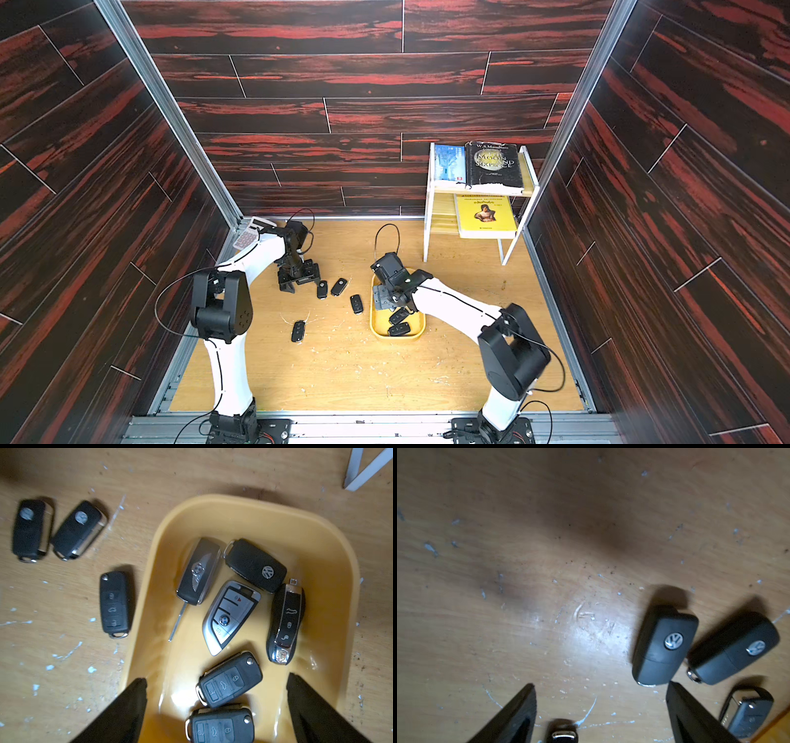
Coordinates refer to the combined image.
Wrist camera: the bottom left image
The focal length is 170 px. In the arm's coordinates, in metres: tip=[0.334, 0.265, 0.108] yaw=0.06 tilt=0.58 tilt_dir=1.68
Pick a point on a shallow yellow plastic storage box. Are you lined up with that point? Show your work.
Shallow yellow plastic storage box: at (336, 563)
Going straight down, the gripper lands at: (216, 650)
Error right in the image ≈ 0.102 m
Error up in the image ≈ 0.075 m
Image right, in the arm's axes = (cos(yaw), sin(yaw)) = (cos(0.06), sin(0.06)) = (0.998, 0.060)
Image up, in the arm's axes = (-sin(yaw), cos(yaw)) = (-0.060, 0.998)
Move = error right × image right + error up × image up = 0.102 × (0.998, 0.060) + 0.075 × (-0.060, 0.998) = (0.097, 0.081) m
Goal = tip + move = (0.334, 0.265) + (0.097, 0.081) = (0.431, 0.346) m
Distance to move = √(0.097² + 0.081²) = 0.126 m
Lined up (within 0.02 m)? 0.126 ≥ 0.02, so no
